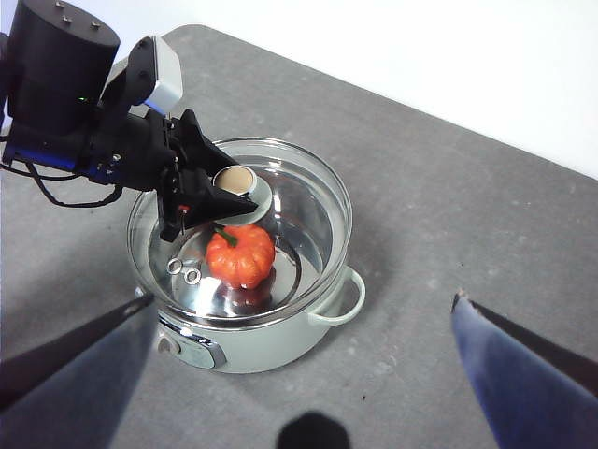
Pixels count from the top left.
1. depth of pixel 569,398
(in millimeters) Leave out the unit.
83
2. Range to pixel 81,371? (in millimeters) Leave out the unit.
90
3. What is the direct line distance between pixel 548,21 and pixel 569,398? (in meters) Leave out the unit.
0.665
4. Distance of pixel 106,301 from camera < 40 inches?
Yes.
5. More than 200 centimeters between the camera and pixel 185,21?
No.
